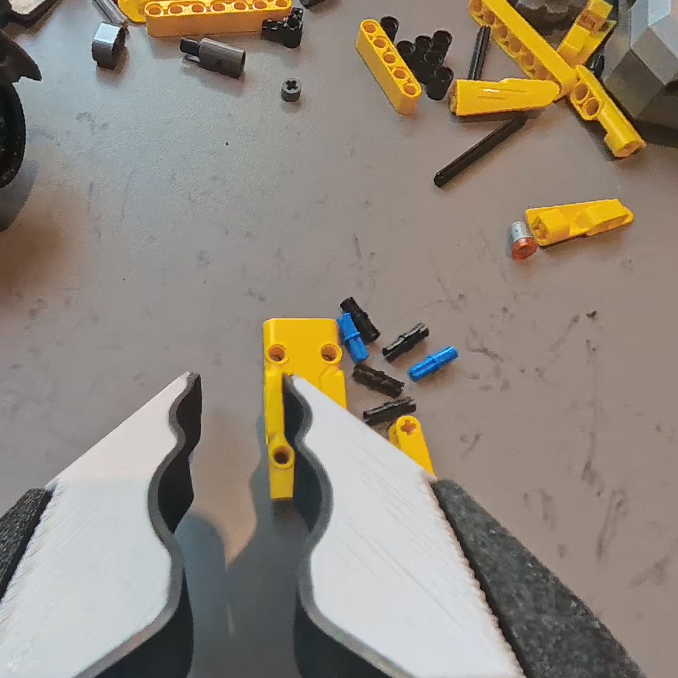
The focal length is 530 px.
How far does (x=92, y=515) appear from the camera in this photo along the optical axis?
78mm

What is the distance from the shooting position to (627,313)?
205 mm

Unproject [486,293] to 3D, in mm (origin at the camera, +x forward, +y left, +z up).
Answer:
(197, -47, 11)

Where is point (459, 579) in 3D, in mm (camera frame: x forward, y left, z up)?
(77, -17, -36)

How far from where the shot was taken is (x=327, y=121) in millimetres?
217

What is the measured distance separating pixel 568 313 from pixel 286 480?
0.115 m

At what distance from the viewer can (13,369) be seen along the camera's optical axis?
148 millimetres

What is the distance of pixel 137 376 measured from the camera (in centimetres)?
15.6

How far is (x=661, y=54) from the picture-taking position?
0.220m

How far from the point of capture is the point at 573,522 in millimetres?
166

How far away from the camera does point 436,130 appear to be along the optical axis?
0.225 meters

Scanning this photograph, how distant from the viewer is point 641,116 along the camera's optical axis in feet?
0.763

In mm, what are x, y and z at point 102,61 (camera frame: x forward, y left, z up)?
(205, 91, 99)
